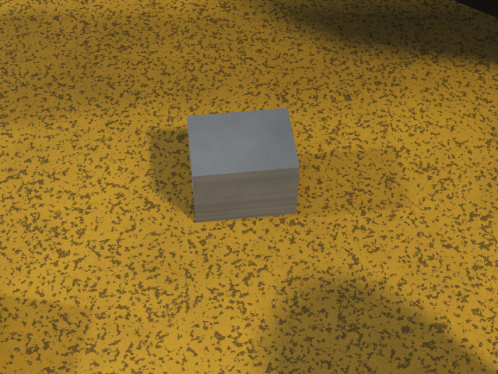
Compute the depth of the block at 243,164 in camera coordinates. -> About 34 centimetres.
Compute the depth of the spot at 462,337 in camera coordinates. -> About 32 centimetres.
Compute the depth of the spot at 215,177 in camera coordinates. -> About 34 centimetres.
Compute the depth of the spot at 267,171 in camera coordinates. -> About 34 centimetres.
